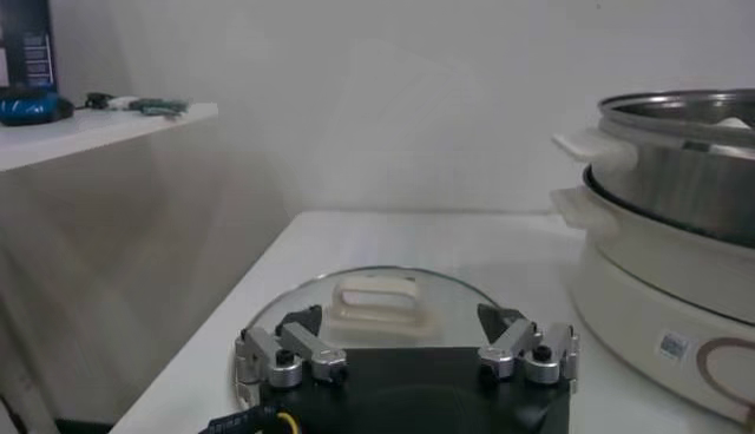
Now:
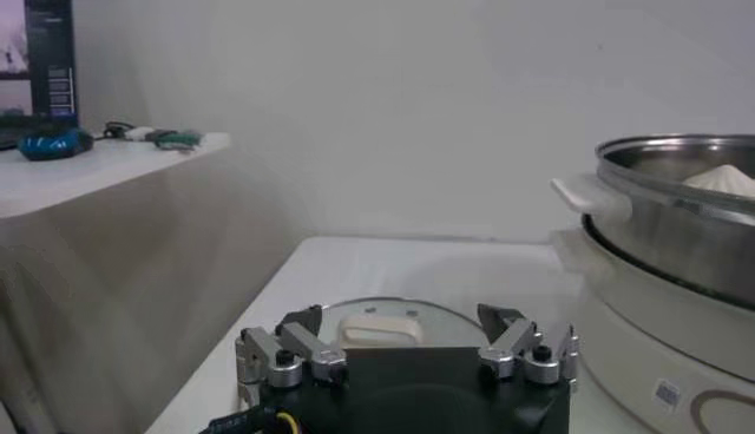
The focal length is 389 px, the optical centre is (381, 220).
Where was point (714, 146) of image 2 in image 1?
[718, 102]
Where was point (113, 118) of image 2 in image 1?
[96, 90]
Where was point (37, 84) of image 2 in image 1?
[12, 52]
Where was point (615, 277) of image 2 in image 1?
[618, 230]
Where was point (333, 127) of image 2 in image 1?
[325, 97]
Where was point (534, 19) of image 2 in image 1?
out of view
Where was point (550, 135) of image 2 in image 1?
[547, 100]
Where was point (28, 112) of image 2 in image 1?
[5, 83]
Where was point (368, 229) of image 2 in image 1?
[363, 202]
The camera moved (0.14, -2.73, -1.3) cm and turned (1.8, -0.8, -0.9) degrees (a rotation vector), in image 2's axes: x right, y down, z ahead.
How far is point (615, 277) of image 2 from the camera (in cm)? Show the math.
Match in image 1: (618, 230)
Lens distortion: small
Without the rotation = (618, 230) rotated by (-1.8, 0.8, 0.9) degrees = (626, 246)
Parallax in y = 246 - 277 = -31 px
Pixels from centre = 246 - 220 = 26 px
Depth = (focal length * move down - pixels from centre * move ahead) / parallax = (389 * (-2.73) - 26 * (-1.3)) / (-31) = (-1061.97 - (-33.8)) / (-31) = -1028.17 / (-31) = 33.2 cm
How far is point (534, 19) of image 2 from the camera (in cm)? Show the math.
Match in image 1: out of view, so can't triangulate
Estimated depth ≈ 56.7 cm
